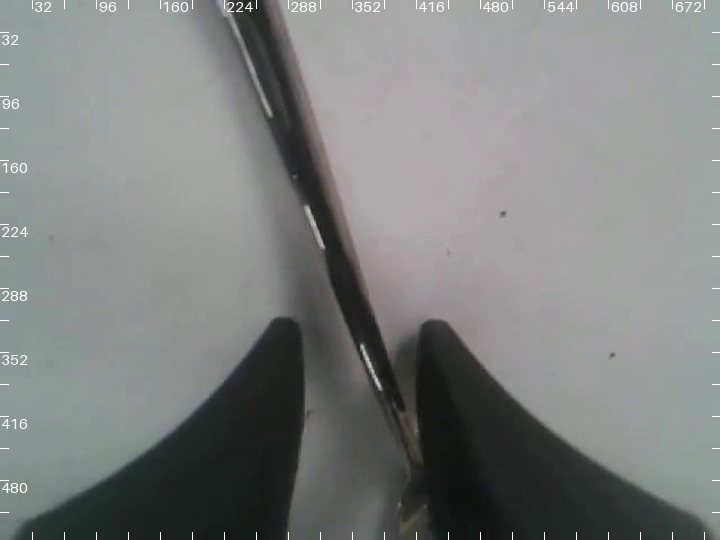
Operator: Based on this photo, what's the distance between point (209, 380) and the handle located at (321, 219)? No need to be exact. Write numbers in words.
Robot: Five centimetres.
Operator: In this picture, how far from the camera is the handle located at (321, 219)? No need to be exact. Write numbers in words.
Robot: Twelve centimetres.
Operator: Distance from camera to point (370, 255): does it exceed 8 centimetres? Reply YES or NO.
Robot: YES.
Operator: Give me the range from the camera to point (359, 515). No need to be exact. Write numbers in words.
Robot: Fifteen centimetres.
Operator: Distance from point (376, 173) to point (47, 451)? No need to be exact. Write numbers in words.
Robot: Ten centimetres.
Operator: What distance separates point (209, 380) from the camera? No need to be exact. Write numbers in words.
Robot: Thirteen centimetres.
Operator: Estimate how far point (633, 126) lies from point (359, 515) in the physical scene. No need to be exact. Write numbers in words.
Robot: Twelve centimetres.
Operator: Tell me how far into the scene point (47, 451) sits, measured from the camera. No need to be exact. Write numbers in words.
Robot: Thirteen centimetres.
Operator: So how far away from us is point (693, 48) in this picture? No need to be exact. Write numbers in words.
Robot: Twelve centimetres.
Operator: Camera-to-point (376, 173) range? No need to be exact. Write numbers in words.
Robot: Twelve centimetres.
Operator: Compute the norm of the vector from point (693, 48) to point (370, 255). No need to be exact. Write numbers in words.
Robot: Eight centimetres.
